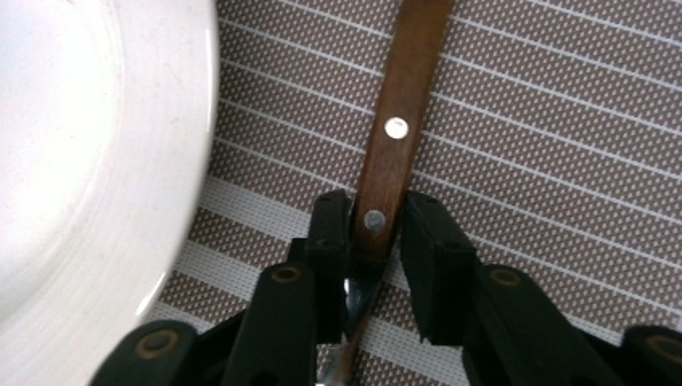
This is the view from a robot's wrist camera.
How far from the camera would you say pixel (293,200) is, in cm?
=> 11.7cm.
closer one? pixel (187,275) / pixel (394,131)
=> Pixel (394,131).
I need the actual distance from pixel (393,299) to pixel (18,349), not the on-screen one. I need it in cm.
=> 10.6cm.
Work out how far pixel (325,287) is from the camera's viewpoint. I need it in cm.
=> 6.9cm.
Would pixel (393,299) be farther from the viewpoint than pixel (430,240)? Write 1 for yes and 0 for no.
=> 1
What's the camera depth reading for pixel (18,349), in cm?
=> 9.4cm.
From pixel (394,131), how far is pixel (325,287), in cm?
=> 4.2cm.
